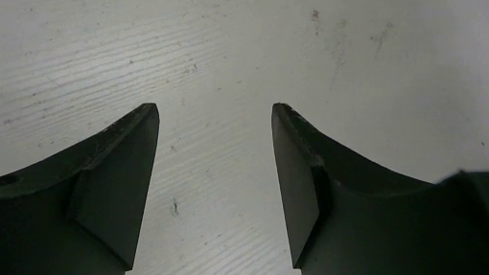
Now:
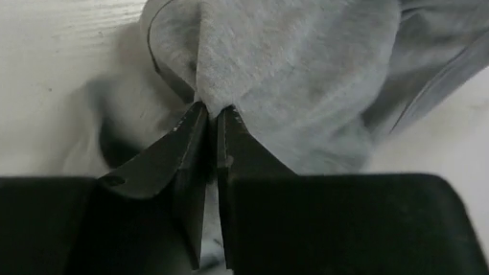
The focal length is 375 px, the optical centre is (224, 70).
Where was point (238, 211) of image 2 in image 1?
on the gripper
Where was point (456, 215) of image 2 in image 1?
on the gripper
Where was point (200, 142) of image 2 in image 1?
on the gripper
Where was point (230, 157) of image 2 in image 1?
on the gripper
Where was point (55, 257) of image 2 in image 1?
on the gripper
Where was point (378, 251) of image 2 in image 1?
on the gripper
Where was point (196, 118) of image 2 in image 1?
on the gripper
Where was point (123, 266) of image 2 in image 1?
on the gripper
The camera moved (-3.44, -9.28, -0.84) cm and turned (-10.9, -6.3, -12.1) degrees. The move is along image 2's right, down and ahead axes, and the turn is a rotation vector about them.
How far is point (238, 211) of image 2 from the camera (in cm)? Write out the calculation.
In image 1: it moves with the camera, so can't triangulate
Estimated depth ≈ 3.3 cm
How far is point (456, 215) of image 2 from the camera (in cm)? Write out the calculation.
In image 1: it moves with the camera, so can't triangulate
Estimated depth ≈ 3.3 cm
